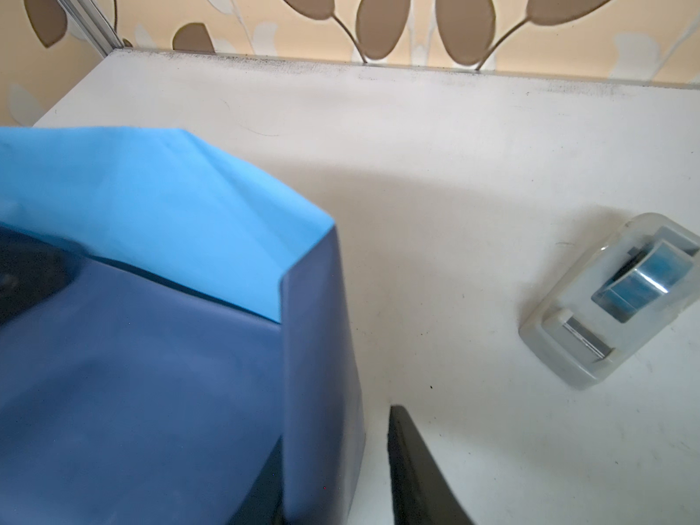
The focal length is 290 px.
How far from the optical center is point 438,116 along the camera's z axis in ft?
1.122

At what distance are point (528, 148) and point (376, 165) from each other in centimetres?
15.8

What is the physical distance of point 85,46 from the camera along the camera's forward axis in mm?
544

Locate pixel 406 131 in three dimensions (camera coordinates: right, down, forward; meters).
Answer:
(0.066, -0.143, 0.338)

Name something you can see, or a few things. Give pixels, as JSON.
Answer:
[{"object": "paper", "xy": [148, 363]}]

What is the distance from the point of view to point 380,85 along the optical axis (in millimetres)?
381

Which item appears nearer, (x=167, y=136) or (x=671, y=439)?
(x=167, y=136)

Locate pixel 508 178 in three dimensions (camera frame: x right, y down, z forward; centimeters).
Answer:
(15.8, -7.8, 29.0)

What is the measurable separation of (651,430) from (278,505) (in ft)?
0.817

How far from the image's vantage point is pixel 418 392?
0.714 feet

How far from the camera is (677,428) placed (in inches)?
7.42

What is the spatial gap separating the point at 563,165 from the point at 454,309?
0.185m

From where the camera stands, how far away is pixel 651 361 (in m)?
0.206

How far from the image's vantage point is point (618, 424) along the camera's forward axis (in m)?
0.193

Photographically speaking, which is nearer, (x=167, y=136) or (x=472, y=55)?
(x=167, y=136)

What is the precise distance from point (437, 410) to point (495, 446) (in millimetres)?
40

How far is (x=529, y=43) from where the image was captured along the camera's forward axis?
0.354m

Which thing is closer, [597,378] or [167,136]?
[167,136]
